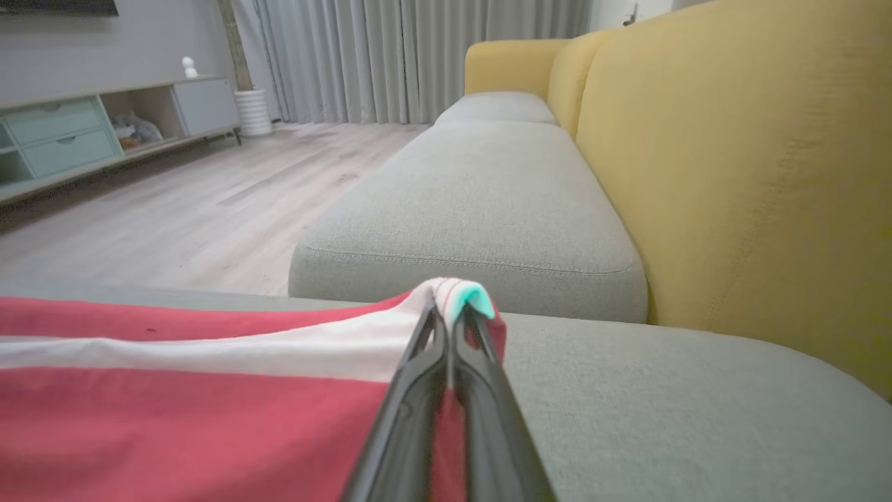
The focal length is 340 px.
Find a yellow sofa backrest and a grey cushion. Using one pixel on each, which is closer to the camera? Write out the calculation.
Yellow sofa backrest: at (735, 131), depth ≈ 36.5 cm
Grey cushion: at (484, 210), depth ≈ 57.7 cm
Compare the depths: 36.5 < 57.7
Closer: yellow sofa backrest
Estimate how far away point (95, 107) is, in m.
1.66
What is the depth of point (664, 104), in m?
0.55
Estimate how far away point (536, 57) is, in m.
2.27
